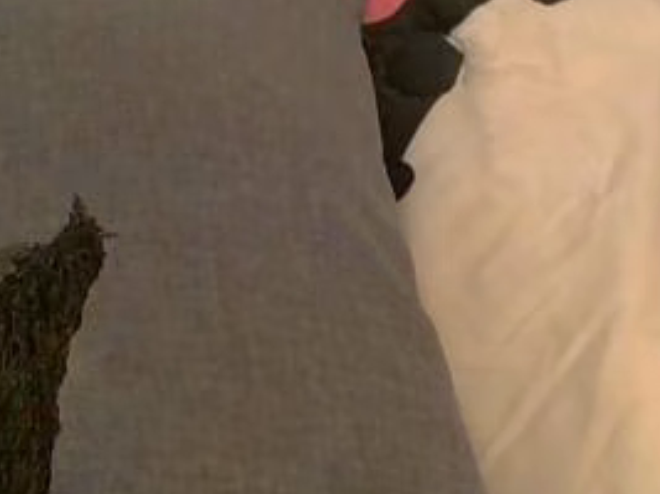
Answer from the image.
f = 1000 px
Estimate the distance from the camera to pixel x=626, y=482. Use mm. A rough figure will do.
I'd estimate 347 mm.
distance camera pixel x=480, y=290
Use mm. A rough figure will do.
Its depth is about 395 mm.
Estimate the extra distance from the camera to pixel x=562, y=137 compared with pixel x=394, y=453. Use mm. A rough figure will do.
by 152 mm
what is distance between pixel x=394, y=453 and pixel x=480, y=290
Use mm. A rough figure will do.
Roughly 135 mm in a straight line.
